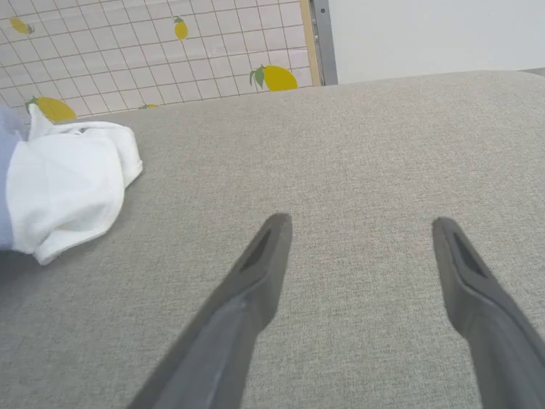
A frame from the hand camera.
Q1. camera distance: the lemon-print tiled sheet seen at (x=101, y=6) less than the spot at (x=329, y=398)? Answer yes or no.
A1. no

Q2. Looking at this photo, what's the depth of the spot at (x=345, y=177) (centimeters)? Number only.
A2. 26.3

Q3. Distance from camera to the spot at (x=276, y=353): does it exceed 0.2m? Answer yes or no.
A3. no

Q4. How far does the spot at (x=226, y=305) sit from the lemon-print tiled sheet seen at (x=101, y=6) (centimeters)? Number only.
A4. 98.5

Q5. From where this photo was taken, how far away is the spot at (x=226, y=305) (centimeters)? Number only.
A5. 8.1

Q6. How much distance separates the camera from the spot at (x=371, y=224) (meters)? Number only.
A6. 0.221

